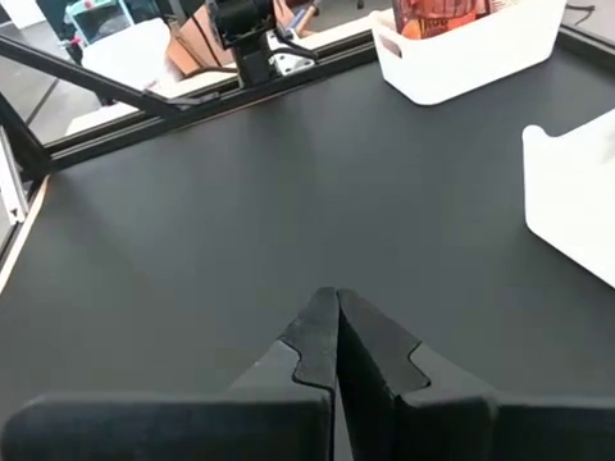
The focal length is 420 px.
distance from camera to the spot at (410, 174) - 419 millimetres
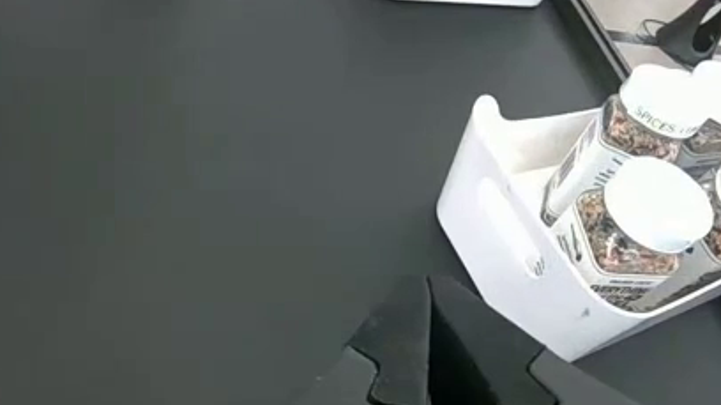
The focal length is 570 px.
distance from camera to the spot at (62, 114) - 329 millimetres
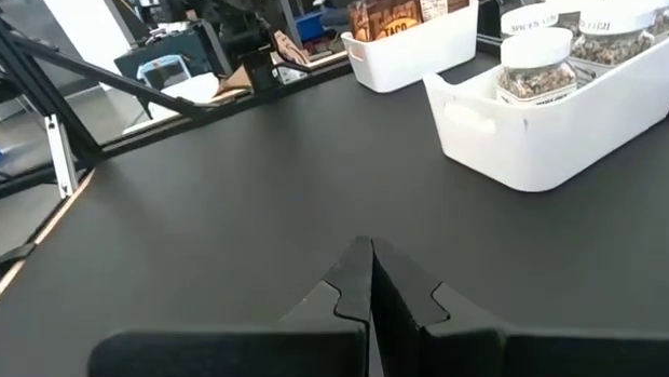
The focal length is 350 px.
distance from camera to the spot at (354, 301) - 65 millimetres
